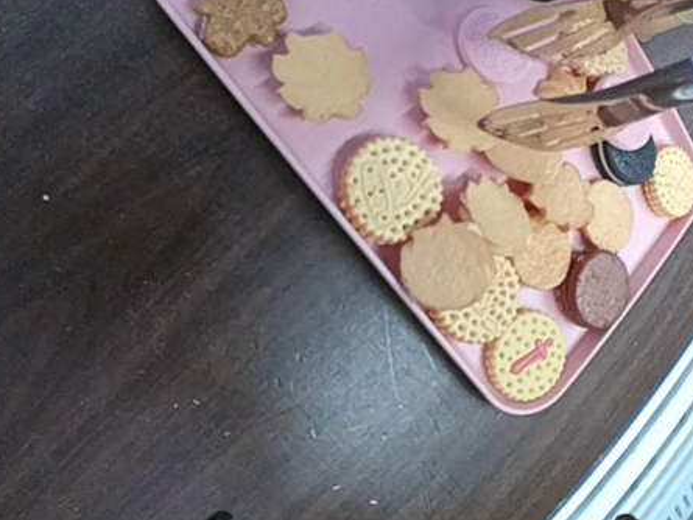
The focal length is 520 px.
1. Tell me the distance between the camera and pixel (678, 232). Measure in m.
About 0.284 m
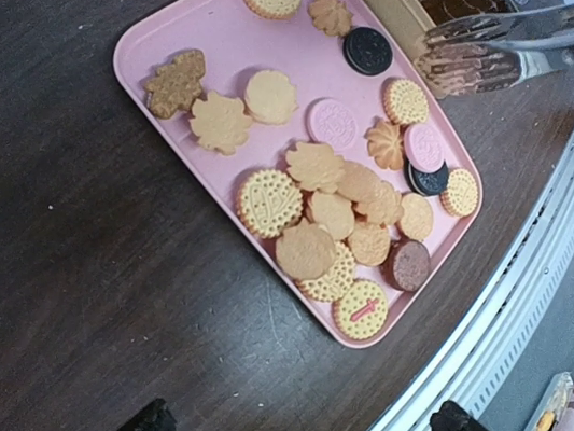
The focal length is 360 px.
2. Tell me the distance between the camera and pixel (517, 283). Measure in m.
About 0.370 m
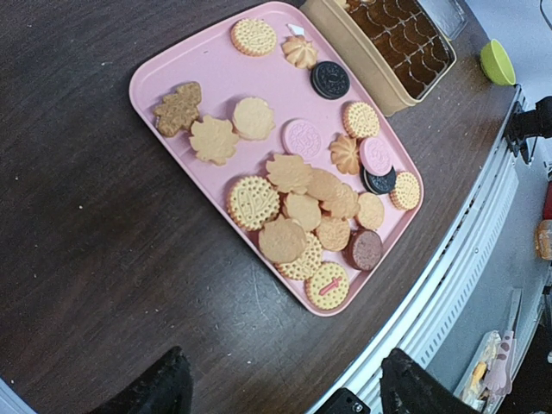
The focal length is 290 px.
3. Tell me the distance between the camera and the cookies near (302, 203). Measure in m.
About 0.263 m
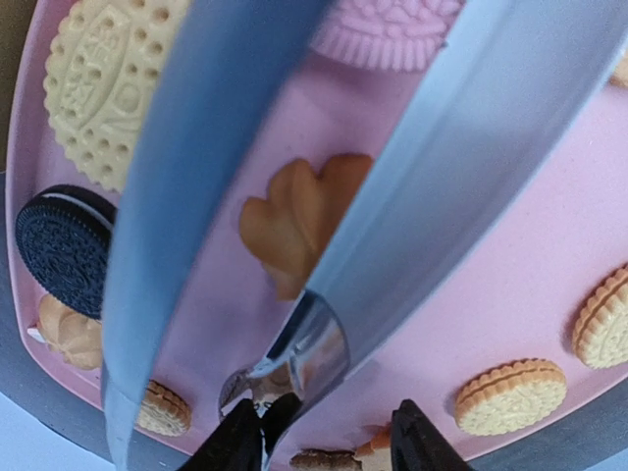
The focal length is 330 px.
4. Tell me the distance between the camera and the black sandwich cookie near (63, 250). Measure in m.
About 0.076 m
